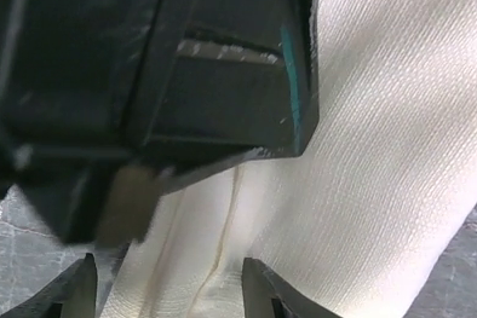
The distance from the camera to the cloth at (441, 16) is 0.118 m.
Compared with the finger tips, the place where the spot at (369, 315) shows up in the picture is lower.
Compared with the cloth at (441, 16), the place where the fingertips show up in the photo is lower.
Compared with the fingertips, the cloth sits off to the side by 0.070 m right.
